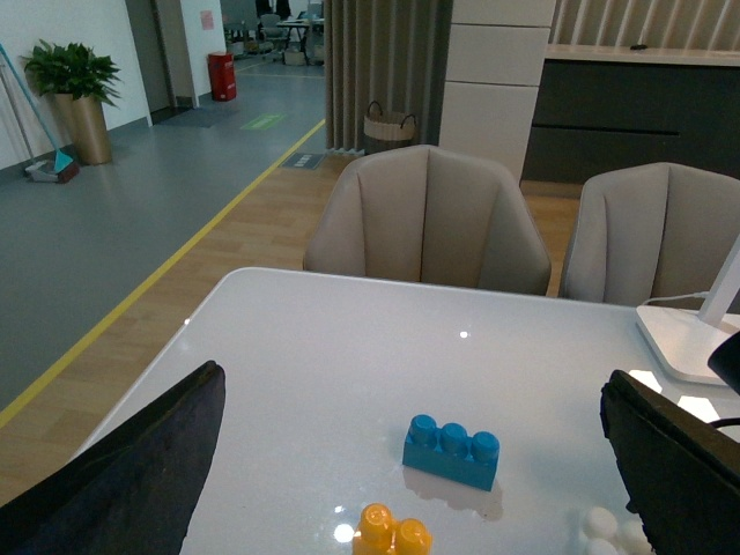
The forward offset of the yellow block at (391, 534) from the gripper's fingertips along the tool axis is 145 millimetres.
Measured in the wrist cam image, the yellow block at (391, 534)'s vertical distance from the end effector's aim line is 297 millimetres down.
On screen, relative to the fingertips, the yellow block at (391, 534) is lower.
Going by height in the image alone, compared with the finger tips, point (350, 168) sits higher.
